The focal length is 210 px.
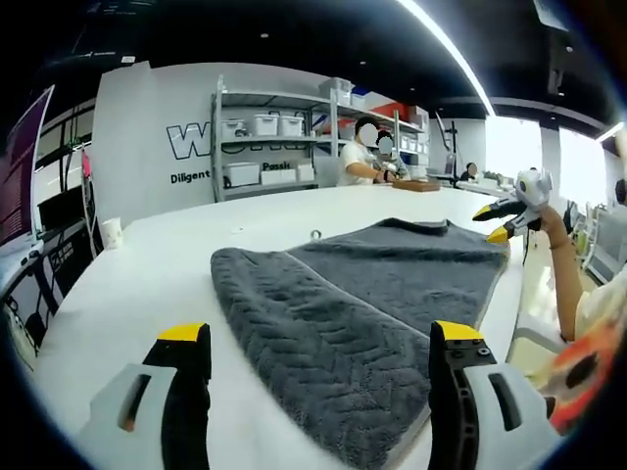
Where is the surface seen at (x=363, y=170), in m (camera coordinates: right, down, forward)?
(0.366, -0.503, 1.556)

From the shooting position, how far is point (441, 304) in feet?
0.689

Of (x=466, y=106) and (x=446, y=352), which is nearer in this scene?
(x=446, y=352)

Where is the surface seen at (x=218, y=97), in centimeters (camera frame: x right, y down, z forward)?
(-100.4, -140.0, 160.1)

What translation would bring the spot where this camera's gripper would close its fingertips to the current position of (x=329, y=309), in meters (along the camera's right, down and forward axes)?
(0.016, 0.032, 0.094)

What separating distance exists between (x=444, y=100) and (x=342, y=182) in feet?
15.030

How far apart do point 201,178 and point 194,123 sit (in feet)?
2.443

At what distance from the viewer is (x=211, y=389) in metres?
0.117

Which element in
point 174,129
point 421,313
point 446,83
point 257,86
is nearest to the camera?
point 421,313

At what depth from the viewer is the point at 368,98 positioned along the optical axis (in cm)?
360.3

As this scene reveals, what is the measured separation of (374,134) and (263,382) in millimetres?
1962

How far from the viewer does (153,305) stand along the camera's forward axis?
8.24 inches

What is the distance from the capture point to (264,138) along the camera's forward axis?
2.015 m

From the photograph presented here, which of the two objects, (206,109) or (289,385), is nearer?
(289,385)

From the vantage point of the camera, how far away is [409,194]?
1102mm

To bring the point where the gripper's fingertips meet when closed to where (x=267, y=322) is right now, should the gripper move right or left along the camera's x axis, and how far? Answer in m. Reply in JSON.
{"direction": "left", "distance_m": 0.046}

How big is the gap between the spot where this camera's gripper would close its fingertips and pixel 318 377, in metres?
0.063

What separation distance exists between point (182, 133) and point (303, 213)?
240.4cm

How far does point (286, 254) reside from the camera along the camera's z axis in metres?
0.353

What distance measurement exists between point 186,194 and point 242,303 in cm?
260.2

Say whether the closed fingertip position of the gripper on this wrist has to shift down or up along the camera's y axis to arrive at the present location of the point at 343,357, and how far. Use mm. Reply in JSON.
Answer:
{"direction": "down", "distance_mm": 55}

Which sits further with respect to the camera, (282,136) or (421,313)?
(282,136)

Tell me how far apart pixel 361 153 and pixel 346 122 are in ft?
6.194

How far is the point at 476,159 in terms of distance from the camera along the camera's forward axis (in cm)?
414.3

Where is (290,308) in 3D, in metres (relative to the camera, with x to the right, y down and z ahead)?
(-0.030, 0.083, 0.222)

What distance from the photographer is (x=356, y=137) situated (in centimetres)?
175.1

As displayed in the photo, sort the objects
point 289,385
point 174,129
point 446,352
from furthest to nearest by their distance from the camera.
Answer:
point 174,129 > point 289,385 > point 446,352
